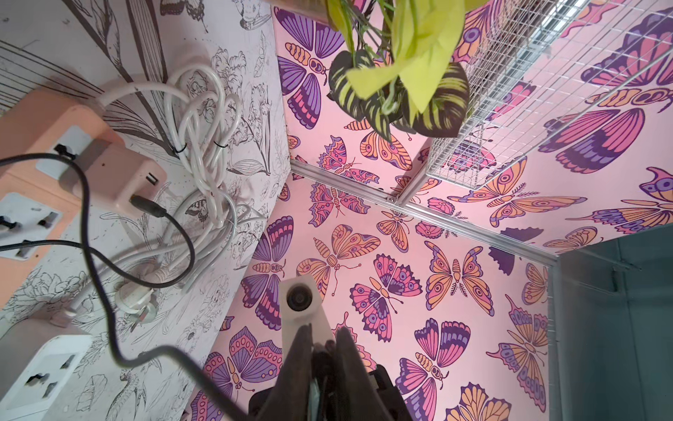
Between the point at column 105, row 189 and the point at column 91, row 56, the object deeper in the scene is the point at column 91, row 56.
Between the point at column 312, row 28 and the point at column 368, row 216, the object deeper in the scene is the point at column 368, row 216.
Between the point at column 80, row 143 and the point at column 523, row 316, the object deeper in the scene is the point at column 523, row 316.
